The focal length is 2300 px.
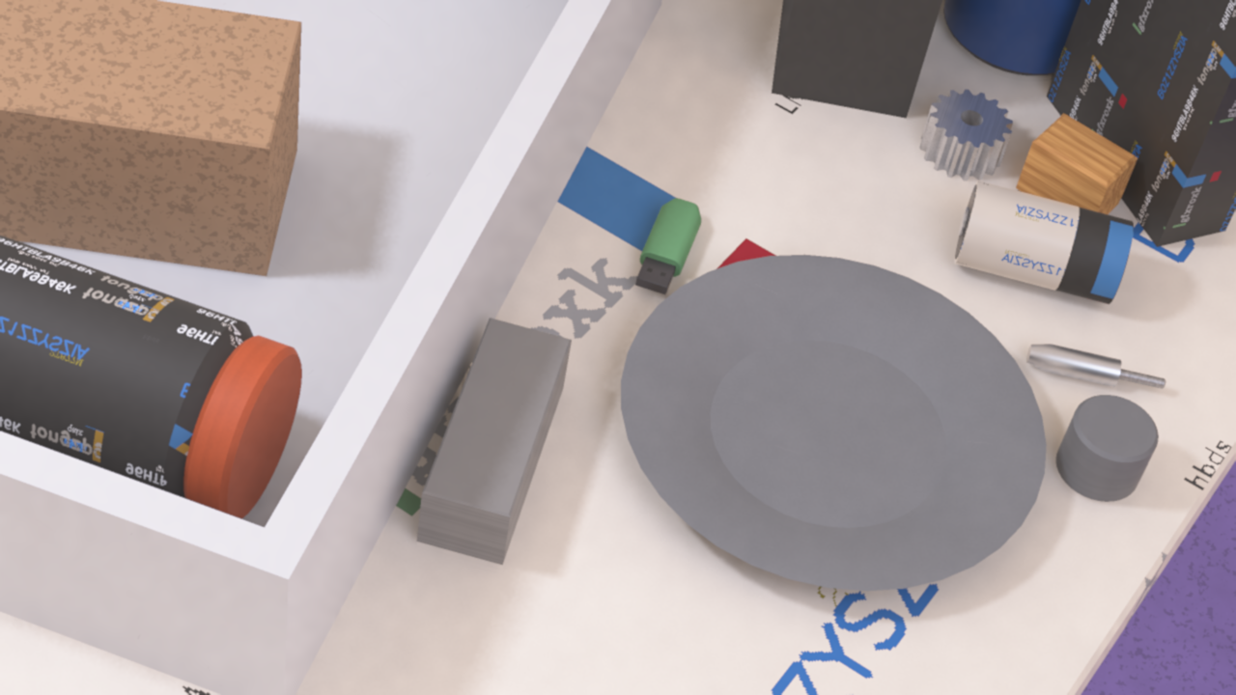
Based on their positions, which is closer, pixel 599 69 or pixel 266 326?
pixel 266 326

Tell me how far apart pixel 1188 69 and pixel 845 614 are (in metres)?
0.255

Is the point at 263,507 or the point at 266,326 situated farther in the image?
the point at 266,326

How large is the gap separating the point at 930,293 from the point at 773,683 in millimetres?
180

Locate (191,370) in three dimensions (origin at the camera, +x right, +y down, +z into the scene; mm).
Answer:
(-133, 7, 717)

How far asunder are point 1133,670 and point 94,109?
113.1cm

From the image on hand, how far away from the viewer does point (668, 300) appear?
836 millimetres

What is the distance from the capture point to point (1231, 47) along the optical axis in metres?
0.837

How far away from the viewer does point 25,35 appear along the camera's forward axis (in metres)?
0.805

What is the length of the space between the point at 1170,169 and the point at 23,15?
0.433 meters

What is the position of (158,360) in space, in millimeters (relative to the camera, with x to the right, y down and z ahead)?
(-143, 4, 718)

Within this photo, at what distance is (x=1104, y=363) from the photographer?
849 mm

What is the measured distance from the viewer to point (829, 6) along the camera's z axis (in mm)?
902

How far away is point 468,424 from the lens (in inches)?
30.27

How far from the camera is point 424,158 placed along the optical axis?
2.900ft

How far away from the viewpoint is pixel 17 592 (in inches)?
28.27

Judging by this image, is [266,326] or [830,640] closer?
[830,640]
